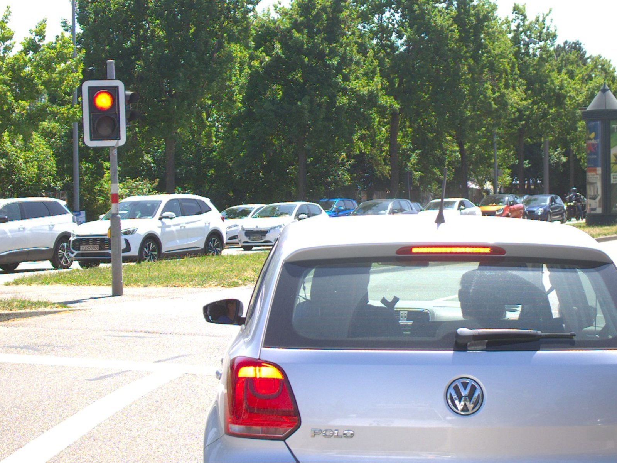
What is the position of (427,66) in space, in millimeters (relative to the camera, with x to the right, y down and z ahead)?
(5631, -7794, 62799)

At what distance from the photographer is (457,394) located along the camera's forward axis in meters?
4.00

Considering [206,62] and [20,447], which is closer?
[20,447]

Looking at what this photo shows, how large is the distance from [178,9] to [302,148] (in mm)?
19845

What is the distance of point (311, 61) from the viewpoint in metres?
53.1

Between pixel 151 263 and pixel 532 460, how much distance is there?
23006 millimetres

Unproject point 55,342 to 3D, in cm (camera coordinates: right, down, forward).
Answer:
(-270, 118, 1409)

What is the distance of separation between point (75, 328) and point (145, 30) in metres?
31.6

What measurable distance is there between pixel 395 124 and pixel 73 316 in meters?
52.2

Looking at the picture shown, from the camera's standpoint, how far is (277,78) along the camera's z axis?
177ft

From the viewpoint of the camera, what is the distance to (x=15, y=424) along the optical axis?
8994mm

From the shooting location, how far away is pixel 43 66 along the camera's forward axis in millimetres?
39786

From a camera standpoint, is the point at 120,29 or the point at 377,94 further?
the point at 377,94

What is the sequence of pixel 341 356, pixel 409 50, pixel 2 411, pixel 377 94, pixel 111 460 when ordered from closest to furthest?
1. pixel 341 356
2. pixel 111 460
3. pixel 2 411
4. pixel 377 94
5. pixel 409 50

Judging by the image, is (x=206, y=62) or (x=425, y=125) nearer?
(x=206, y=62)

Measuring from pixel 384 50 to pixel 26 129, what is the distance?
28.4 m

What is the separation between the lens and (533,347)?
437 cm

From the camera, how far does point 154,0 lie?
1742 inches

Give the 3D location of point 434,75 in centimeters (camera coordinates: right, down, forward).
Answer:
(573, -707, 6013)

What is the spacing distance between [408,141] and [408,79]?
342 cm

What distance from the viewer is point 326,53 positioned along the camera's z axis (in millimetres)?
53889

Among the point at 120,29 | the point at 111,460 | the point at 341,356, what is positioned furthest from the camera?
the point at 120,29

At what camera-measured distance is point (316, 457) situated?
4.03m
